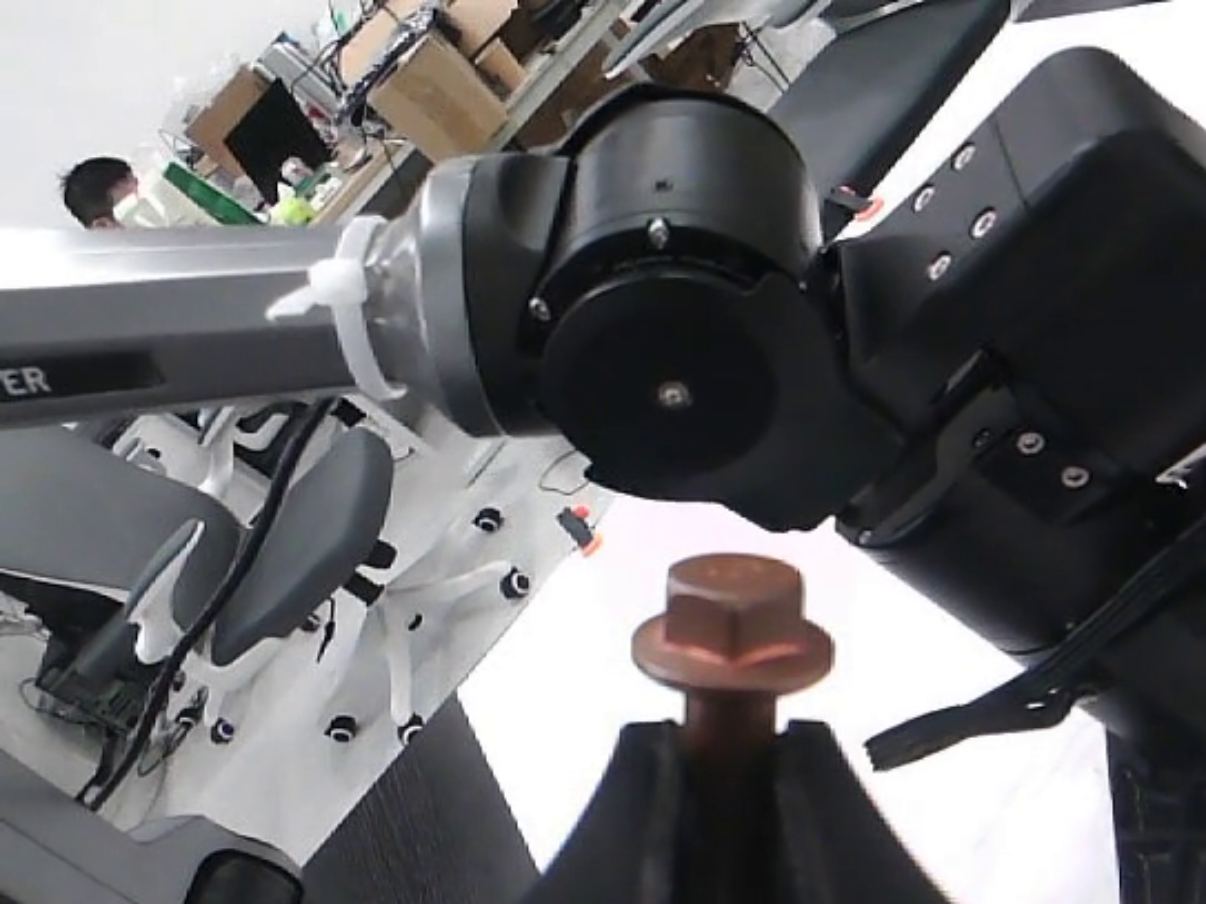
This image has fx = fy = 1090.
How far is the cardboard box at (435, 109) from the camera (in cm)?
189.9
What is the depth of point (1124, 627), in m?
0.21
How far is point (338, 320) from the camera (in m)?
0.22
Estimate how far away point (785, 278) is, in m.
0.18
